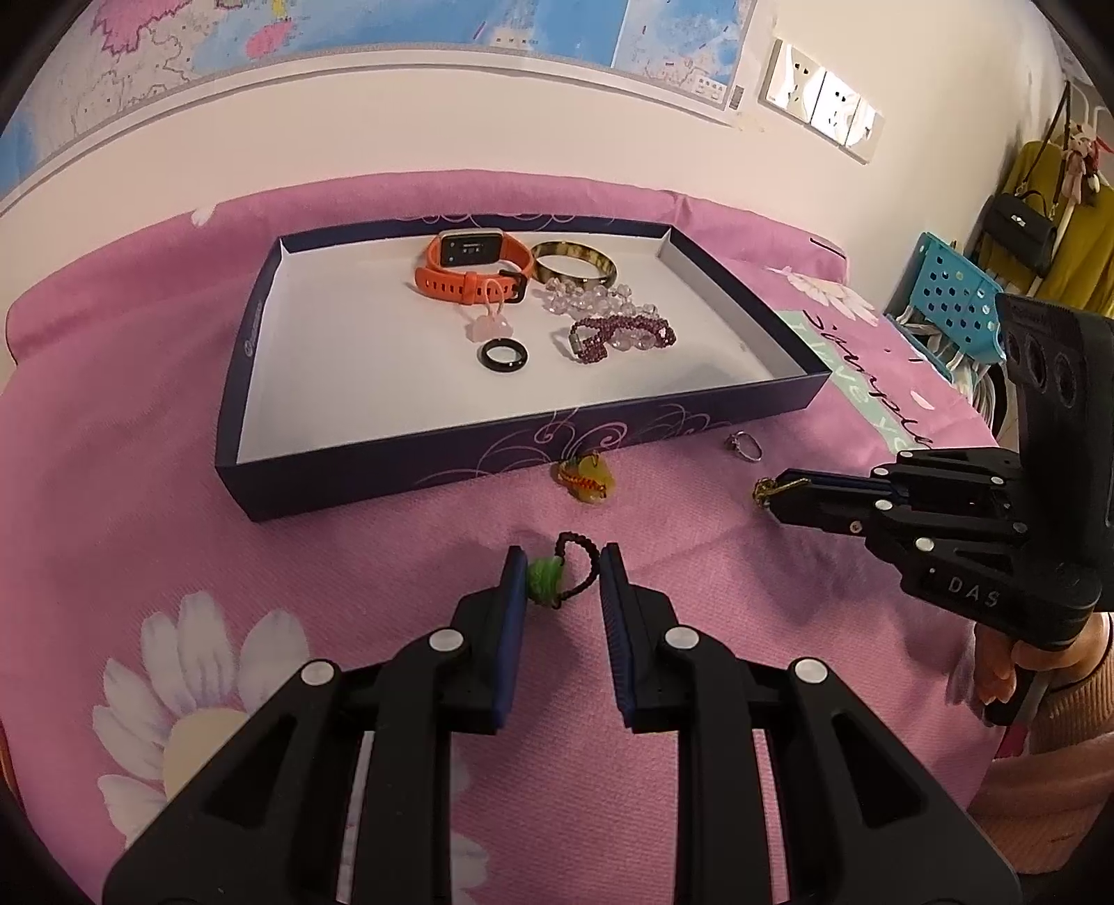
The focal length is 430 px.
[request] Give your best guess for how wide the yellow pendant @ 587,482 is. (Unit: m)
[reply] 0.019 meters
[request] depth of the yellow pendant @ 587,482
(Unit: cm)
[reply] 15.6 centimeters
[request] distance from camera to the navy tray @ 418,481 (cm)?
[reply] 14.4 centimeters
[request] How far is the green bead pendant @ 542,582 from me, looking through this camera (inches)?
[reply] 4.7 inches
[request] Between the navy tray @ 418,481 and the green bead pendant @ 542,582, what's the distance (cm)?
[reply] 5.8 centimeters
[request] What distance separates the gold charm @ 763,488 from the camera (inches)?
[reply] 6.6 inches
